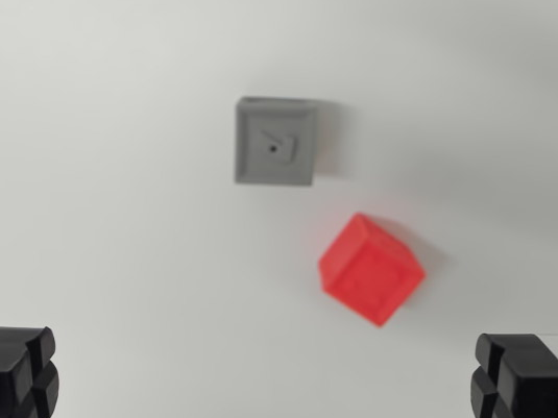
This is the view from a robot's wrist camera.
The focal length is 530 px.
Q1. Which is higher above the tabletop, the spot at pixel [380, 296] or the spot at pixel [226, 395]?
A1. The spot at pixel [380, 296]

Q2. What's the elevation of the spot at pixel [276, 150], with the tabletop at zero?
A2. Around 52 millimeters

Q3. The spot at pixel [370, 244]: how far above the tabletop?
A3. Around 52 millimeters

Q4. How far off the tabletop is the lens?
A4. Around 407 millimeters

